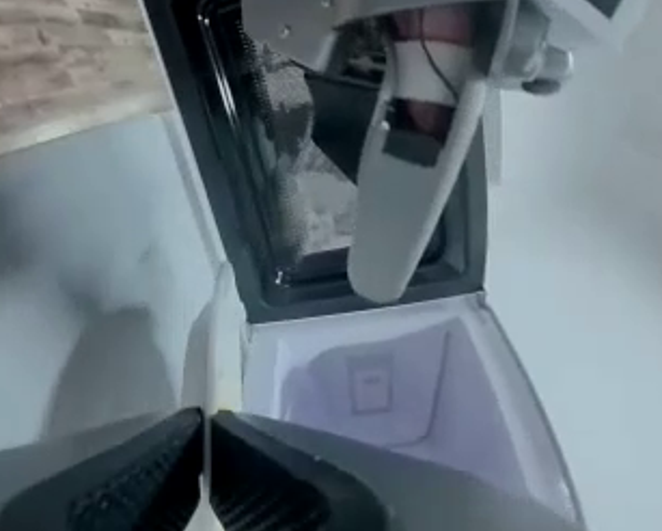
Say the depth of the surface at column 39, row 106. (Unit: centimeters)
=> The surface at column 39, row 106 sits about 77.8 centimeters away.
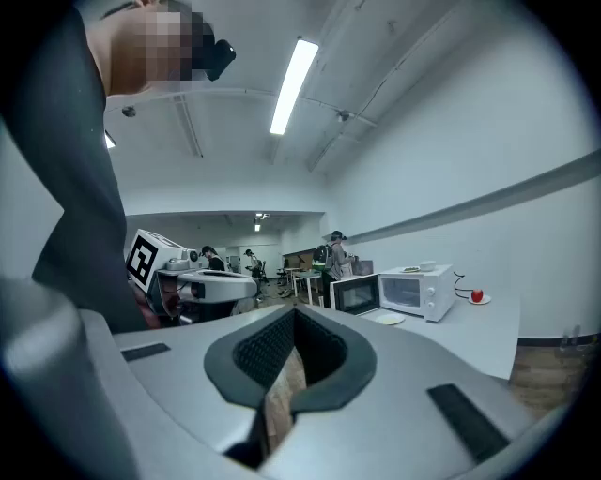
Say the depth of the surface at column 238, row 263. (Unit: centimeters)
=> The surface at column 238, row 263 sits about 488.0 centimeters away.
